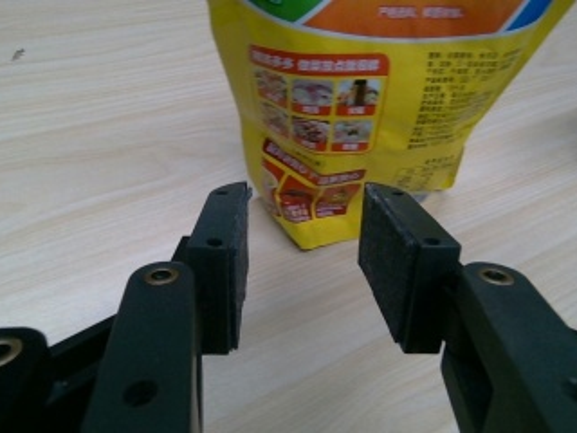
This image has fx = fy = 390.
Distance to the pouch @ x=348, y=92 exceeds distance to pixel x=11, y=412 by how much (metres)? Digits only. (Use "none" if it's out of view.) 0.089
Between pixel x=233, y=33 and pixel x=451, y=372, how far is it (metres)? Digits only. 0.121
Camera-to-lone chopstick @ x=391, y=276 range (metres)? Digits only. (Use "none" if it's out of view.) none
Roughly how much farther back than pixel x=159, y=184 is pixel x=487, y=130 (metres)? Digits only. 0.064
